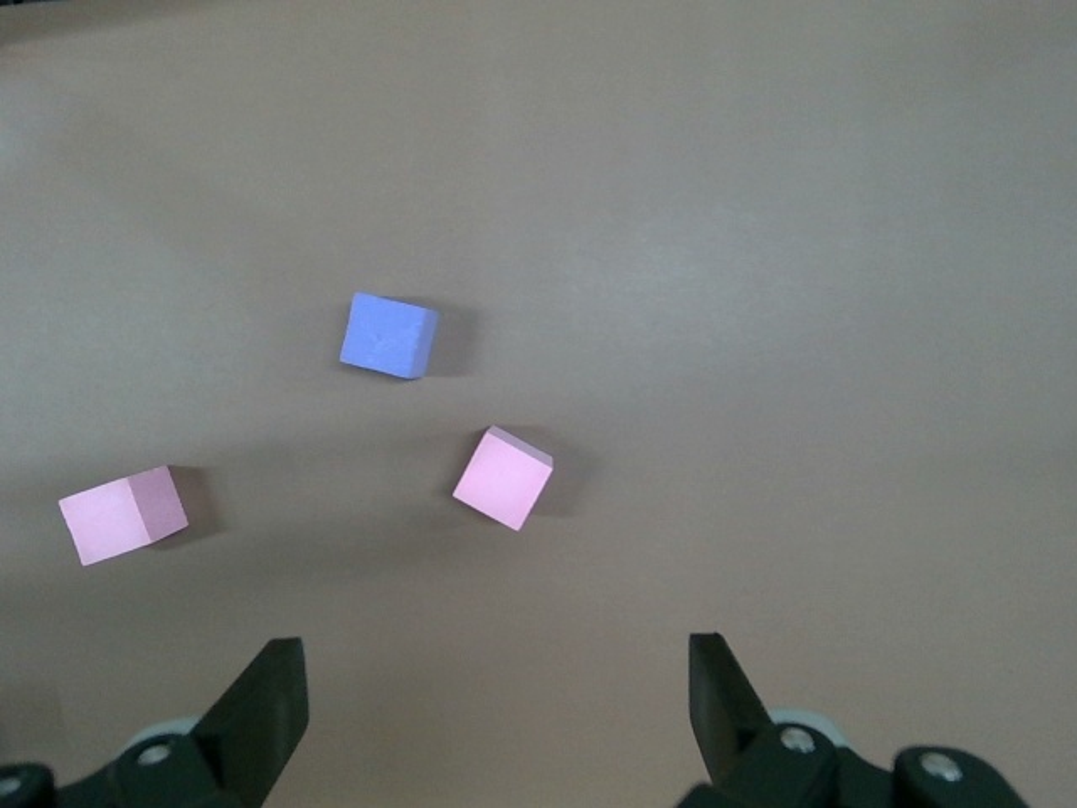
<question>To push the pink block seen at (125, 514) toward the light blue block seen at (391, 332), should I put my hand on the left or right side of the pink block seen at (125, 514), as seen from the camera?
[A] right
[B] left</question>
<answer>[B] left</answer>
<question>To push the pink block seen at (125, 514) toward the light blue block seen at (391, 332), which side of the pink block seen at (125, 514) does my hand go on, right or left, from the camera's view?
[A] left
[B] right</question>
<answer>[A] left</answer>
<question>Rejecting the object shown higher in the frame, which of the light blue block seen at (391, 332) or the pink block seen at (125, 514) would be chosen?
[A] the pink block
[B] the light blue block</question>
<answer>[A] the pink block</answer>
